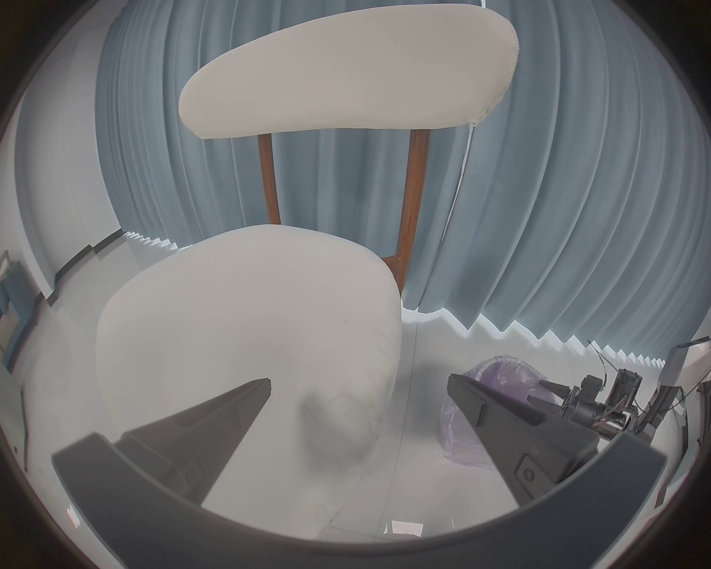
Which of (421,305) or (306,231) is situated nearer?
(306,231)

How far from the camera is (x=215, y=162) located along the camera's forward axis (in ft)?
1.964

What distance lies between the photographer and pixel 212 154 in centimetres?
57.4

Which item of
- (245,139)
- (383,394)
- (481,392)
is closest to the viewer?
(481,392)

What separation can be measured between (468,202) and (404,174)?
7.84 inches

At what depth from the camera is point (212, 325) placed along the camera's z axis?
16.0cm

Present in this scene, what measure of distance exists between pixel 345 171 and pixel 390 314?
1.666 feet

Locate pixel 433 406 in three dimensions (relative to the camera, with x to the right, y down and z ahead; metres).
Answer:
(0.236, 0.368, 0.494)

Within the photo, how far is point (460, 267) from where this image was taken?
0.639 m

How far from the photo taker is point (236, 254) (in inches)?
10.05

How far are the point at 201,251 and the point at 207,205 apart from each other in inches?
30.56

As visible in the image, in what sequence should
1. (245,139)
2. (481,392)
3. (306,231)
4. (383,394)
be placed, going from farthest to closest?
1. (245,139)
2. (306,231)
3. (383,394)
4. (481,392)

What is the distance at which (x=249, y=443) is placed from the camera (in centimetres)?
9.0

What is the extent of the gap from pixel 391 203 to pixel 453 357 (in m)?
0.572

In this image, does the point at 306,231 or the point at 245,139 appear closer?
the point at 306,231

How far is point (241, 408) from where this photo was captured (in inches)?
2.59

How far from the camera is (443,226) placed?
51.7 cm

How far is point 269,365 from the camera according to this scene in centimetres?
13.5

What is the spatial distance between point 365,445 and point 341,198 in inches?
24.58

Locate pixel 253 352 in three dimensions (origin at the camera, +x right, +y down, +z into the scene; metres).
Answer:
(-0.084, 0.056, 0.142)

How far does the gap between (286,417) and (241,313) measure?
0.112 m

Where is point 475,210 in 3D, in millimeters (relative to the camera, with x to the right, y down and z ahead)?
(358, -220, 494)

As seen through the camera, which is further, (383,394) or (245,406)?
(383,394)
